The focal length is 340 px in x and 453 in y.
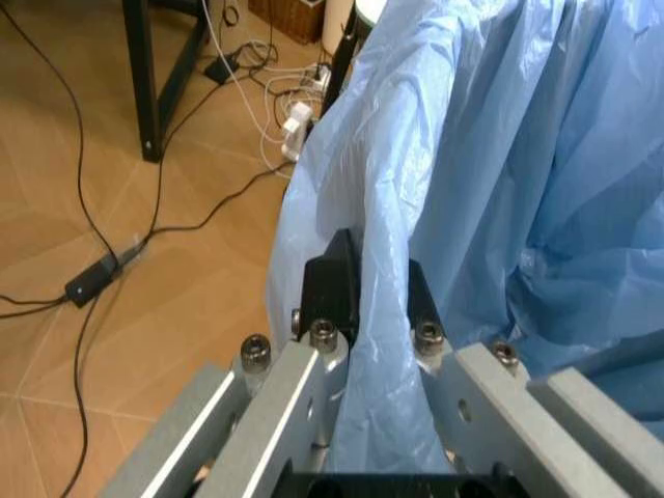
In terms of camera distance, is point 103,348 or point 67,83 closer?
point 103,348

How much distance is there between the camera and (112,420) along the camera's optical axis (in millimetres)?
745

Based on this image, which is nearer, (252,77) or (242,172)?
(242,172)

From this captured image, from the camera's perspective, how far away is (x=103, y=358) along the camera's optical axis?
80.2 cm

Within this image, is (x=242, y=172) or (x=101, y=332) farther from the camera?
(x=242, y=172)

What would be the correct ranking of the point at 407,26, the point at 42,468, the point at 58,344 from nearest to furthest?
the point at 407,26, the point at 42,468, the point at 58,344

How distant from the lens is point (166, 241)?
100.9 centimetres

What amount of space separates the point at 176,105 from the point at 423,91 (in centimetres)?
138.3

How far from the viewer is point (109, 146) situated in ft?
3.709

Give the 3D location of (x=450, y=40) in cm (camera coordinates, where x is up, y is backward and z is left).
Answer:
(6.0, -12.7, -4.6)

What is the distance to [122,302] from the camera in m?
0.880

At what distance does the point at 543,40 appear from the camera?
5.94 inches

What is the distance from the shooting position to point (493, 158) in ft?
0.532

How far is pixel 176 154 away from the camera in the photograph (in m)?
1.195

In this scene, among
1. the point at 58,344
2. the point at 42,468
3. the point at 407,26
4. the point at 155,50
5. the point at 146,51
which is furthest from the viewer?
the point at 155,50

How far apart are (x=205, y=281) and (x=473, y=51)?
37.00 inches

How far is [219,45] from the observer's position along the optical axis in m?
1.617

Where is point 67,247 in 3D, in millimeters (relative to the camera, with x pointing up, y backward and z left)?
(11, -917, 717)

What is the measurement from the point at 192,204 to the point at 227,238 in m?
0.152

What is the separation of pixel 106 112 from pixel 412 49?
4.591 feet

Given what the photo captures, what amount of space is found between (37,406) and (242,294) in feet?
1.590

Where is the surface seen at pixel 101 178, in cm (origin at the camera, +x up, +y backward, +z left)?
(17.5, -105.8, 72.1)

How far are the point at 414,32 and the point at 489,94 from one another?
51mm
